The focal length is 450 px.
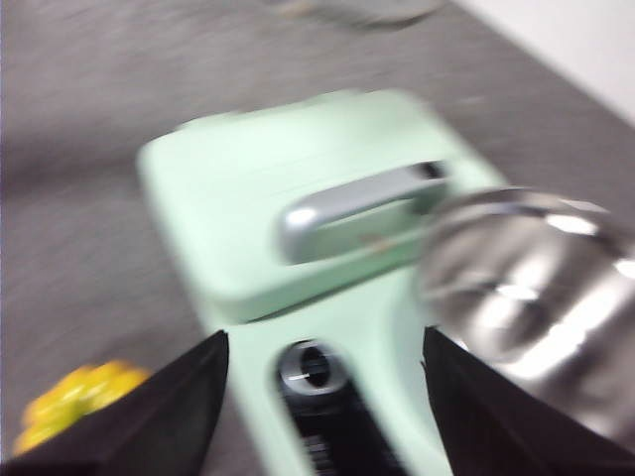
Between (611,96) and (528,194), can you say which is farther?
(611,96)

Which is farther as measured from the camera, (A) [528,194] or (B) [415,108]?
(B) [415,108]

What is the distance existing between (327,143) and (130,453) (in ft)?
1.04

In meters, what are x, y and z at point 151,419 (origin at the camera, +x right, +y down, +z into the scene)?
(-0.031, 0.032, 0.079)

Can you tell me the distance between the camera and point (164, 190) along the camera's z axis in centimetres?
32.1

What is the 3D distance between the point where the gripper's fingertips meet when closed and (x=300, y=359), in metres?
0.15

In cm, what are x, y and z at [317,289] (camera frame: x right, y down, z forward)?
(-0.5, 3.6, 30.6)

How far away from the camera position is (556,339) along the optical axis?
0.28 meters

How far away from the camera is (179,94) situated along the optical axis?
0.53 metres

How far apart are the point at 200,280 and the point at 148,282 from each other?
4.23 inches

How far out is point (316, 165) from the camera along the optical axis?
0.35 m

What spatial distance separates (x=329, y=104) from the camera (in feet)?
1.34

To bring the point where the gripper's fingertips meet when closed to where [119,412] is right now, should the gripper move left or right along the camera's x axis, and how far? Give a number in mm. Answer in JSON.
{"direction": "left", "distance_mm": 38}

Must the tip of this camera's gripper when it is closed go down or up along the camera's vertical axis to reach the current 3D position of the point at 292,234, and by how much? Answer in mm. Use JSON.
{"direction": "up", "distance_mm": 31}

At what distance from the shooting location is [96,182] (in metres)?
0.43

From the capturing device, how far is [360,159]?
0.36 m

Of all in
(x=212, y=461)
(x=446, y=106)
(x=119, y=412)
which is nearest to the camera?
(x=119, y=412)

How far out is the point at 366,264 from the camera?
1.034 feet

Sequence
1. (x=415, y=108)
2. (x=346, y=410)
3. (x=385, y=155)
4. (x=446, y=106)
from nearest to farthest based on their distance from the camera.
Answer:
(x=346, y=410) < (x=385, y=155) < (x=415, y=108) < (x=446, y=106)

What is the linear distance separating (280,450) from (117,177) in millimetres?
311

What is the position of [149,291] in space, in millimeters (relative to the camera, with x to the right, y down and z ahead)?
(-142, 44, 361)

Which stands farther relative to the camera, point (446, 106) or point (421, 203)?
point (446, 106)

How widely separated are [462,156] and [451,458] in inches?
12.62

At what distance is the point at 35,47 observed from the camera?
1.815 ft

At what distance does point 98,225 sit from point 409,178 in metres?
0.28

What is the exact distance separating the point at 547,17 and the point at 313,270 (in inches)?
25.04

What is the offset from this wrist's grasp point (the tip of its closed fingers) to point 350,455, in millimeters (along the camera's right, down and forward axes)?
(13, 93, 129)
